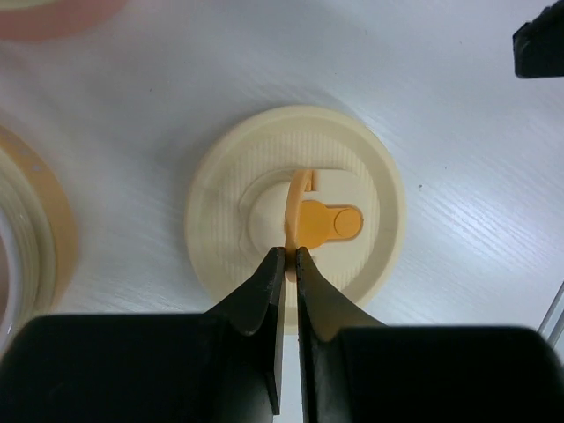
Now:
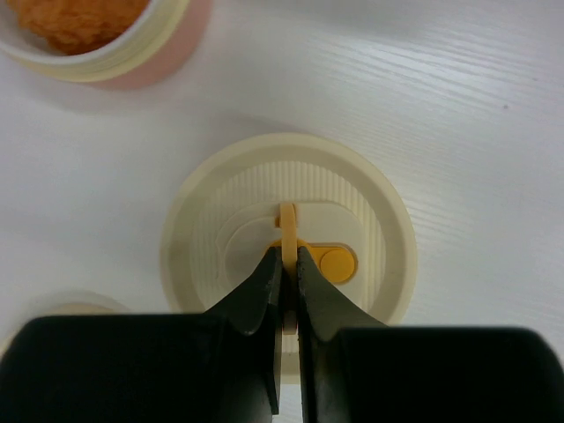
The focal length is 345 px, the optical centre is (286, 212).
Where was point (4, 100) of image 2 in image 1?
out of view
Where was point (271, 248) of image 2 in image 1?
moved
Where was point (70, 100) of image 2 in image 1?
out of view
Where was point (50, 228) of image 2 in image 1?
out of view
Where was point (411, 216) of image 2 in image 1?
hidden
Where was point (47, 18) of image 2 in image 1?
out of view
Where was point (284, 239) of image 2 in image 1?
moved
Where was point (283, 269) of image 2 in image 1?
on the gripper
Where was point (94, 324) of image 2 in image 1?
on the gripper
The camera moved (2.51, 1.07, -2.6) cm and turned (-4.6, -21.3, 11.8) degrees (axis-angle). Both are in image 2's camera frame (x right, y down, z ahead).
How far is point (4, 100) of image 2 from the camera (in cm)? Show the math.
Same point in image 1: out of view, so can't triangulate
Depth ≈ 19.6 cm
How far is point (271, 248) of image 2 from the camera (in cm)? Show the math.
Same point in image 1: it moved, so can't triangulate
Depth ≈ 14.3 cm
